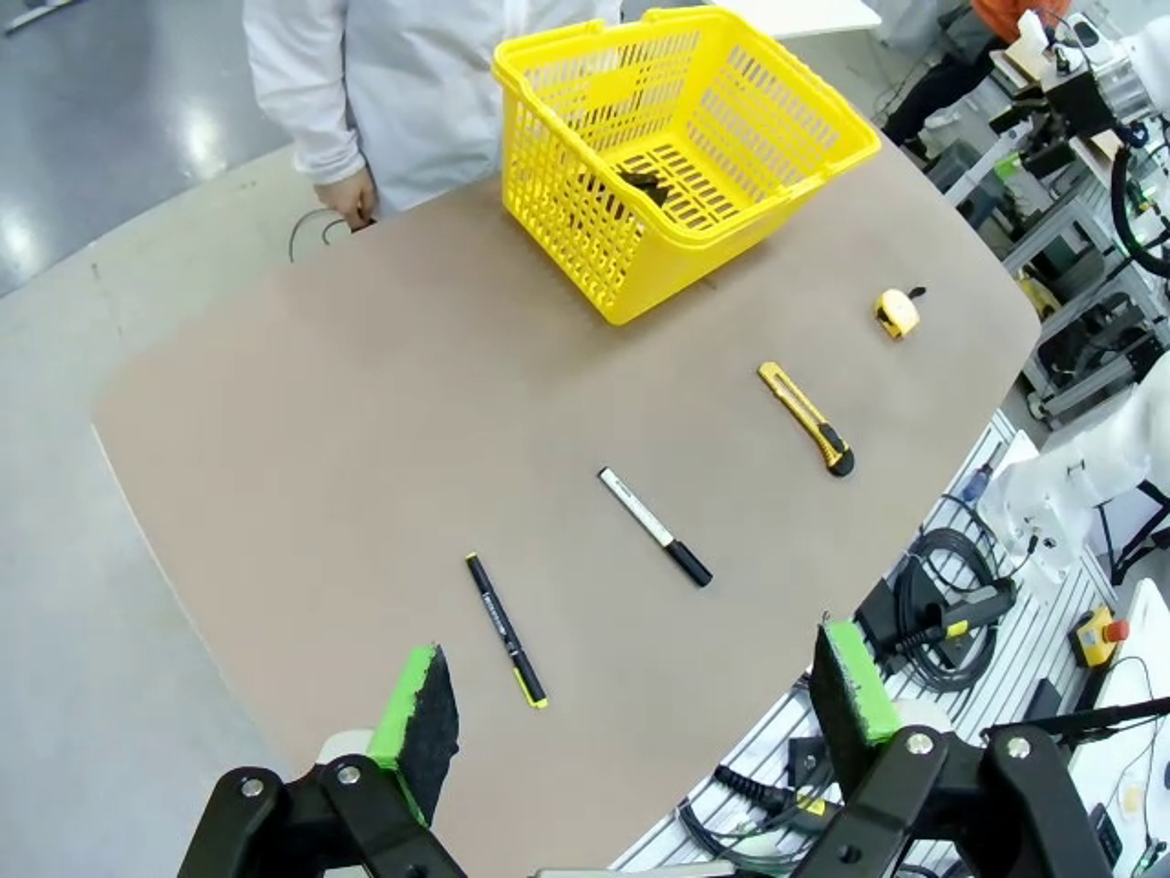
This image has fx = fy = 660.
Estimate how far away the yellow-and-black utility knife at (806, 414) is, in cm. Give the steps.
Physical size ≈ 14.2 cm
Opposite edges: (768, 362), (849, 471)
Apparent size = sqrt((849 - 768)^2 + (471 - 362)^2) = 136 px
Depth = focal length * physical size / apparent size = 660 * 14.2 / 136 = 68.9 cm
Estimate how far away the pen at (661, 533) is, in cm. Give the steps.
Physical size ≈ 13.6 cm
Opposite edges: (602, 470), (707, 582)
Apparent size = sqrt((707 - 602)^2 + (582 - 470)^2) = 154 px
Depth = focal length * physical size / apparent size = 660 * 13.6 / 154 = 58.3 cm
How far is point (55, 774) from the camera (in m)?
0.940
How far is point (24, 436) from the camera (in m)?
1.176
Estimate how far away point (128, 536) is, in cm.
119.1
